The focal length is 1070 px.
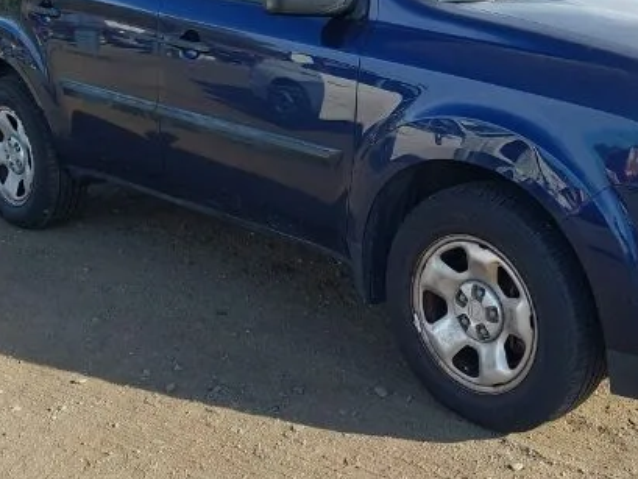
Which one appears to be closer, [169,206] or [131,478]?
[131,478]

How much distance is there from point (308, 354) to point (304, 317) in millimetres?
372

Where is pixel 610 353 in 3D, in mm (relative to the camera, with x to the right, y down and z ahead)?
(865, 338, 3166)

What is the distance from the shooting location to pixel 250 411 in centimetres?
385

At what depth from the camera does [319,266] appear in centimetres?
516

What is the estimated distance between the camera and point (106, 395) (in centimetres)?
400

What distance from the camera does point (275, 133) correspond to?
13.3 feet

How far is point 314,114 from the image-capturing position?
3.86 m

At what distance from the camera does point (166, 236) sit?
223 inches

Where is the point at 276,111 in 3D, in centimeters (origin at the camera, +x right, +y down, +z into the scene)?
(-16, -48, 401)

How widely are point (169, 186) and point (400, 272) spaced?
56.7 inches

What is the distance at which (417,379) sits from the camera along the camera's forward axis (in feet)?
12.9

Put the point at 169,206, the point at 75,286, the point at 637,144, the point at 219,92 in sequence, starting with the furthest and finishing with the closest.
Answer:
1. the point at 169,206
2. the point at 75,286
3. the point at 219,92
4. the point at 637,144

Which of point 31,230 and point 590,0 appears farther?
point 31,230

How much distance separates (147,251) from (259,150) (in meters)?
1.49

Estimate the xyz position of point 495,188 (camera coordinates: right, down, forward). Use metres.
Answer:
(0.56, -0.16, 3.39)

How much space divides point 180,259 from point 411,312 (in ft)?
6.20

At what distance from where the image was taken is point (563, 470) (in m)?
3.39

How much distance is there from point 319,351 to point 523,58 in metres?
1.56

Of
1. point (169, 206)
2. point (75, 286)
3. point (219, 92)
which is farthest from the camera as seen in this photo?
point (169, 206)

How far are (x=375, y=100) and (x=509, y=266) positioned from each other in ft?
2.47

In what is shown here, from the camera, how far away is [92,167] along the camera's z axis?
5.20 metres

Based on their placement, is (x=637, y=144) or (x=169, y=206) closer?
(x=637, y=144)
